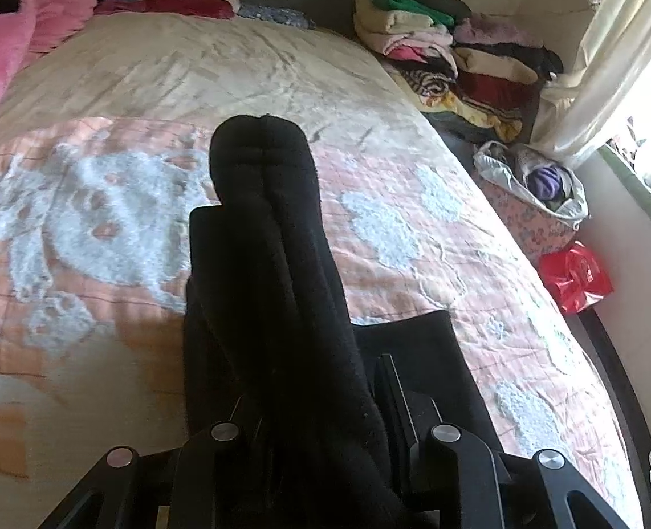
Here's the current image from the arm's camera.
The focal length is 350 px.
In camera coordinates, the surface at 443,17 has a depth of 4.0 feet.
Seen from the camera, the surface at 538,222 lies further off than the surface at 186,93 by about 2.2 feet.
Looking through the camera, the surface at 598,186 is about 4.2 feet away.
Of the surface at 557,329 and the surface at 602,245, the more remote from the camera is the surface at 602,245.
